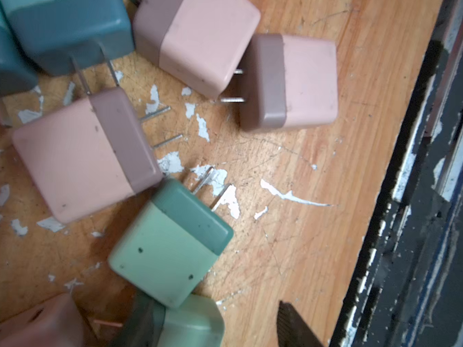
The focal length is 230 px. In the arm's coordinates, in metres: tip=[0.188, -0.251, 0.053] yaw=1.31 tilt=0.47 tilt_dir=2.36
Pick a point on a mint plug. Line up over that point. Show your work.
Mint plug: pixel (186, 344)
Spot straight below the gripper: (196, 273)
Gap right in the image ≈ -0.009 m
Gap up in the image ≈ -0.021 m
Image right, in the arm's axes = (cos(yaw), sin(yaw)) = (cos(1.31), sin(1.31)) = (0.258, 0.966)
Image up, in the arm's axes = (-sin(yaw), cos(yaw)) = (-0.966, 0.258)
Move = gap right * image right + gap up * image up = -0.009 * (0.258, 0.966) + (-0.021) * (-0.966, 0.258) = (0.018, -0.014) m
Goal = tip + move = (0.188, -0.251) + (0.018, -0.014) = (0.206, -0.265) m
Distance to move = sqrt(0.018^2 + (-0.014)^2) = 0.023 m
Lined up before moving (within 0.02 m)? 0.023 >= 0.02, so no
